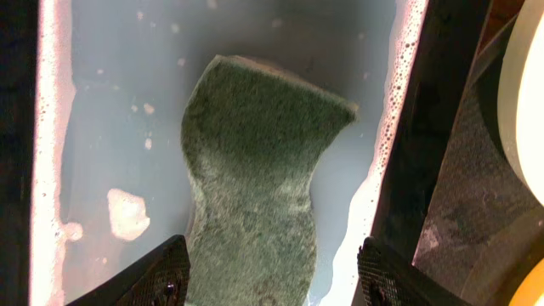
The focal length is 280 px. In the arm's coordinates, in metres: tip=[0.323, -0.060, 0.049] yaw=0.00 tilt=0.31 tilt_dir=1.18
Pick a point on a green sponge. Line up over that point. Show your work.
Green sponge: at (256, 187)
Spot straight below the gripper: (262, 209)
Error right in the picture ≈ -0.003 m
Error up in the picture ≈ 0.012 m
Picture right, in the arm's axes = (cos(yaw), sin(yaw)) = (cos(0.00), sin(0.00)) = (1.000, 0.000)
Picture up, in the arm's axes = (-sin(yaw), cos(yaw)) = (0.000, 1.000)
Move = error right × picture right + error up × picture up = -0.003 × (1.000, 0.000) + 0.012 × (0.000, 1.000) = (-0.003, 0.012) m
Goal = tip + move = (0.323, -0.060) + (-0.003, 0.012) = (0.320, -0.048) m
Distance to move = √((-0.003)² + 0.012²) = 0.012 m
Lined up already (within 0.02 m)? 0.012 < 0.02, so yes
